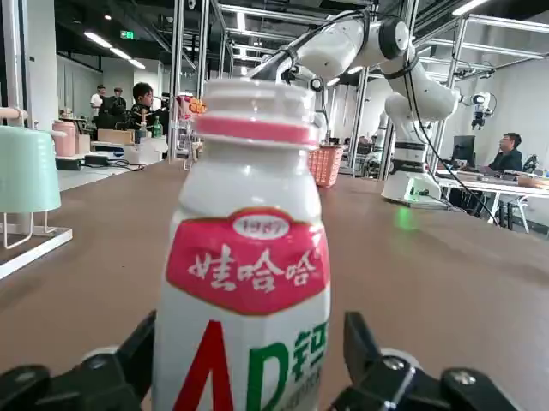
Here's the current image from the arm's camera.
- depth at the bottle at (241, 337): 3.7 in
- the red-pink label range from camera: 3.6 in
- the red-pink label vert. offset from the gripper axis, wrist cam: 1.7 in up
